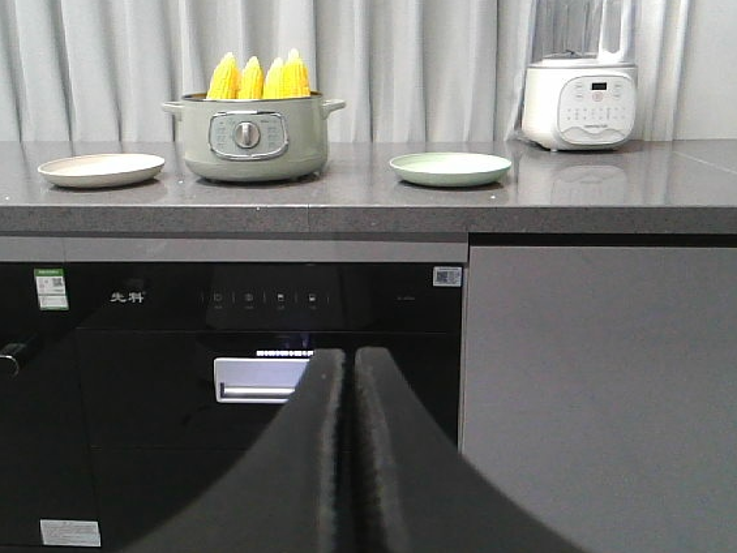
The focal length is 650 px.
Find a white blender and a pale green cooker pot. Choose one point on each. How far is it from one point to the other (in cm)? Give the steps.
White blender: at (582, 61), depth ≈ 128.8 cm
Pale green cooker pot: at (249, 138), depth ≈ 98.5 cm
Difference in the image plane ≈ 63.9 cm
Depth difference = 128.8 - 98.5 = 30.3 cm
Total distance = √(difference in the image plane² + depth difference²) = √(63.9² + 30.3²) = 70.7 cm
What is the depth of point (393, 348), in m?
0.984
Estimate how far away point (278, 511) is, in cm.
6.8
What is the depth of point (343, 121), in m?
1.524
